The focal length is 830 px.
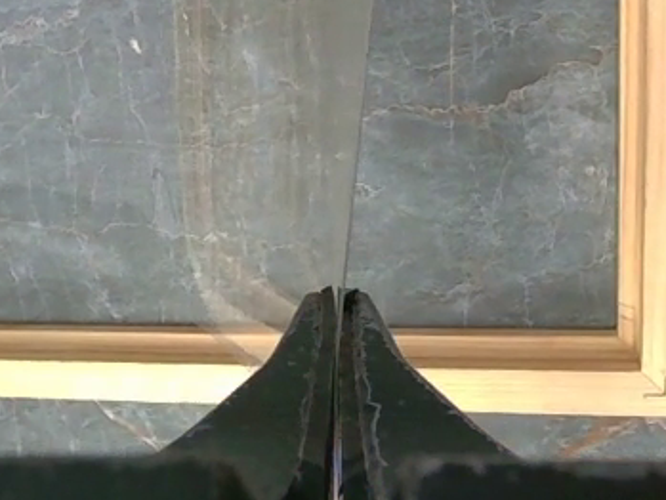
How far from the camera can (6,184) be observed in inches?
11.75

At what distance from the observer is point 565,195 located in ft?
0.839

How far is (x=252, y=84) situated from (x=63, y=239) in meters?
0.092

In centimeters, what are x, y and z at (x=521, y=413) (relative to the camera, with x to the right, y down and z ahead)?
(6.4, 5.4, 27.8)

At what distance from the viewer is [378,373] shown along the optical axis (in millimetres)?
103

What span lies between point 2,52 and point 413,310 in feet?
0.548

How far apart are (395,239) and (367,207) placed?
0.56 inches

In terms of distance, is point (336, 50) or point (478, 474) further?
point (336, 50)

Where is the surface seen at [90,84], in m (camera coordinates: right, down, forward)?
(-0.083, -0.057, 0.281)

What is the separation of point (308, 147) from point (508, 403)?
0.106 m

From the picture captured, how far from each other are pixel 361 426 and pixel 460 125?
18.3 cm

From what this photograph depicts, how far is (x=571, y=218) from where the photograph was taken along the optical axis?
25.7 cm

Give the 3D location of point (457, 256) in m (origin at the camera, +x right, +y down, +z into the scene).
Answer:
(0.041, 0.002, 0.269)

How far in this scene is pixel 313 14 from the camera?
10.35 inches

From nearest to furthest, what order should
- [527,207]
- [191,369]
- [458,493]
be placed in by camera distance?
[458,493] < [527,207] < [191,369]

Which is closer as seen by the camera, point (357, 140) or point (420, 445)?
point (420, 445)

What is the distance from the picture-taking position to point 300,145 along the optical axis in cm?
27.5

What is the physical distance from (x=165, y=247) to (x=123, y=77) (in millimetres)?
60

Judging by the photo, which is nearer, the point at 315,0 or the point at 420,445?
the point at 420,445

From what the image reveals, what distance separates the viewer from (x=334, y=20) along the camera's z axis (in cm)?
26.3

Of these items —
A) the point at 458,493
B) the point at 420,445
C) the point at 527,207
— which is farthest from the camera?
the point at 527,207

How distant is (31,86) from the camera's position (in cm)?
28.6

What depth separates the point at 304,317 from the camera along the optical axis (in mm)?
128
